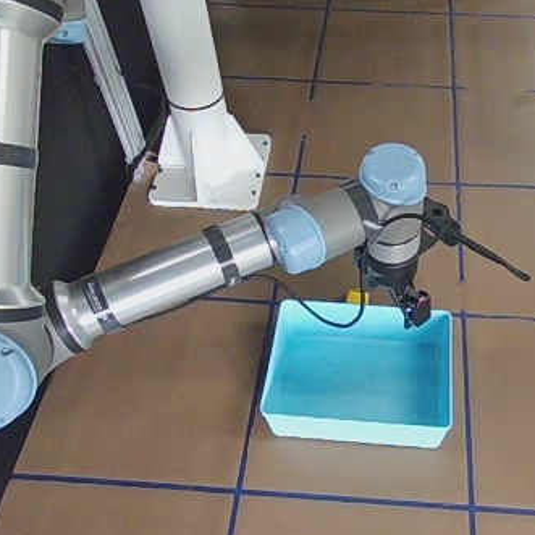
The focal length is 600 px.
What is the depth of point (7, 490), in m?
1.03
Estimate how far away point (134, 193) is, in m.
1.44
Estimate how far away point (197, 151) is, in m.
1.35
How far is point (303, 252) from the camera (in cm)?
67.1
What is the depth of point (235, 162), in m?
1.44
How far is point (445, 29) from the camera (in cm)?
187.6
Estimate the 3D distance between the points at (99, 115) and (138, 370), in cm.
65.6
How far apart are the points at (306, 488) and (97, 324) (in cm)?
46.8
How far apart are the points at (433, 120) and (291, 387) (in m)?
0.89
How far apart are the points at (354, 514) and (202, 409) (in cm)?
34.4
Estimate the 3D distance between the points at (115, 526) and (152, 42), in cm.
91.5
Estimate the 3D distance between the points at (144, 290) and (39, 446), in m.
0.51
